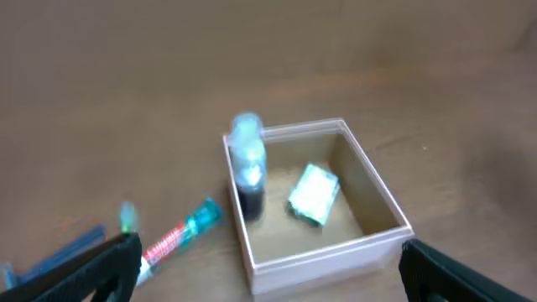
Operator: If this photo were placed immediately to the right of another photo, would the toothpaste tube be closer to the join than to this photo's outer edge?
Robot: Yes
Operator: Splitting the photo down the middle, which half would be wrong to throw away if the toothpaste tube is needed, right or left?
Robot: Left
